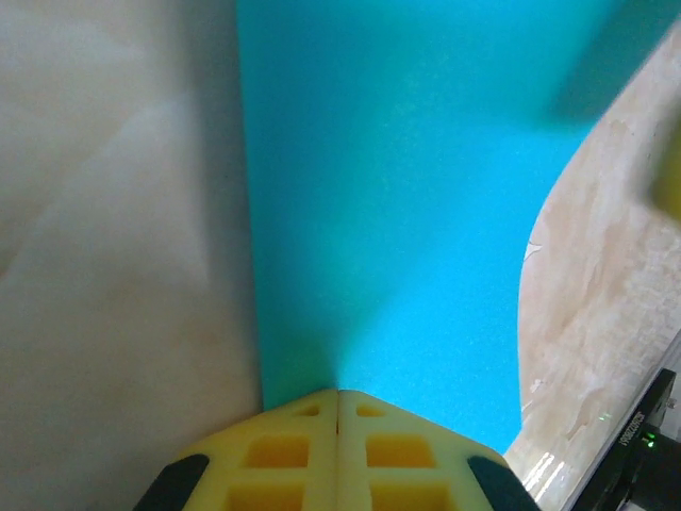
Query: The point at (255,449): more than 20 cm from the lens or not? Answer in JSON.
Result: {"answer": false}
Query: Can you tell how far the point at (415,329) is from the camera? Use cm. Answer in JSON.
Result: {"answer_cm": 10.6}
Query: How far off is the point at (332,320) from whoever took this picture? Use cm. Answer in JSON.
Result: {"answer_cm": 8.6}
